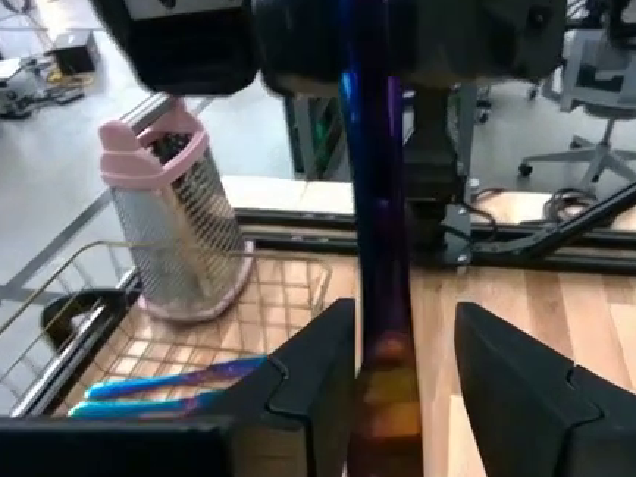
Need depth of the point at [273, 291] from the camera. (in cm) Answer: about 64 centimetres
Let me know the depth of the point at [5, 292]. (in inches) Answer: about 86 inches
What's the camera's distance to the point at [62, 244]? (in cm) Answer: about 242 centimetres
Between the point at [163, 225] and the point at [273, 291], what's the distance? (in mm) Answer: about 177 millimetres
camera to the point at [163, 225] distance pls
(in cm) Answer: about 53 centimetres
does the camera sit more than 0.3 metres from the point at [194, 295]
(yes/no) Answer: yes
